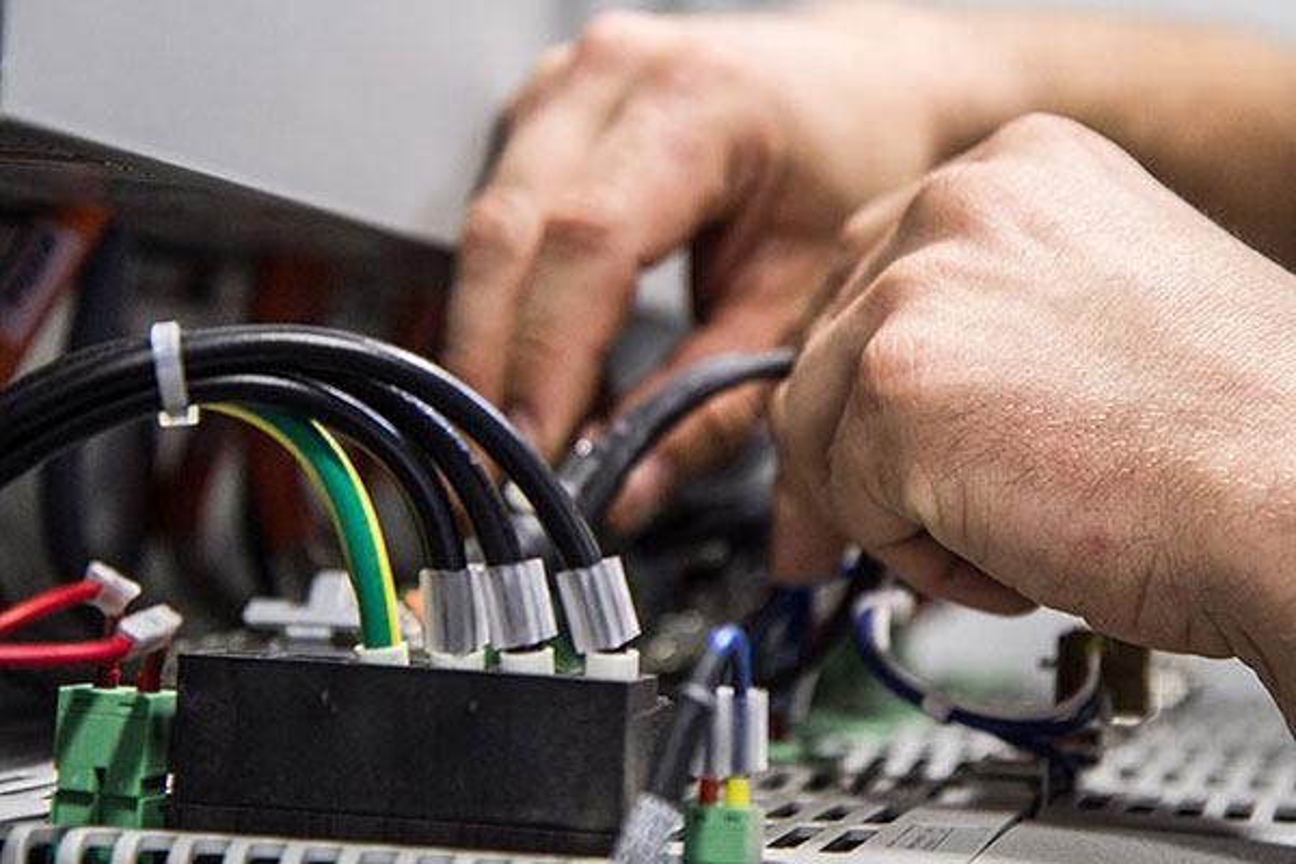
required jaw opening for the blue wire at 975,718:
3 mm
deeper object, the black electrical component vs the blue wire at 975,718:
The blue wire
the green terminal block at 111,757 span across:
17 mm
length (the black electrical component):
72 mm
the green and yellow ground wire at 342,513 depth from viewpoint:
421 mm
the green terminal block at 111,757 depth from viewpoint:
412 mm
